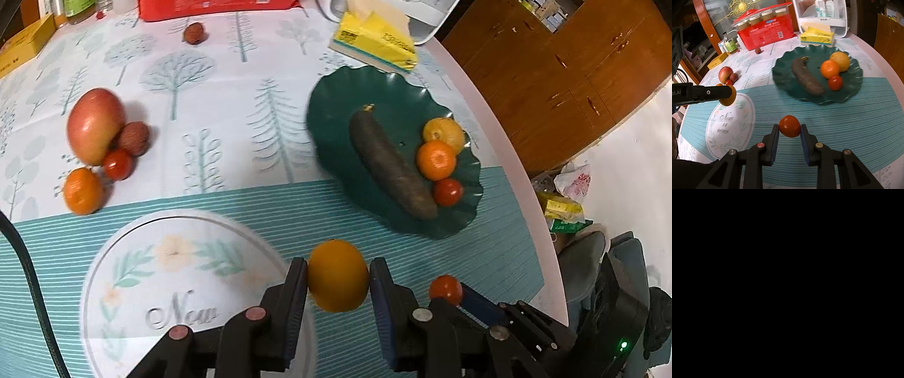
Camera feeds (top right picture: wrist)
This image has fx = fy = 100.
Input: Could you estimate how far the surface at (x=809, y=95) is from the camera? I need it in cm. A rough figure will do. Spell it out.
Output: Eighteen centimetres
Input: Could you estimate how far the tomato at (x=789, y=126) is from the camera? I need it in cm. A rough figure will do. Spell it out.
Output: Eleven centimetres
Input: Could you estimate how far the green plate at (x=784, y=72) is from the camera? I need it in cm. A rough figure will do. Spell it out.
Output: Twenty-five centimetres
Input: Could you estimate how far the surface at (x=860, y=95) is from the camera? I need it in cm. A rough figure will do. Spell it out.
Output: Seventeen centimetres
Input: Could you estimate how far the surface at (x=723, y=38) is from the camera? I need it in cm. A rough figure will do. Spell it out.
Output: Fifty-seven centimetres
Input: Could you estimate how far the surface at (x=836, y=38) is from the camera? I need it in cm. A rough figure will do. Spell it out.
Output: Thirty-eight centimetres
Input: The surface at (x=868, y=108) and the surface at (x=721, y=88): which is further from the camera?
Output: The surface at (x=868, y=108)
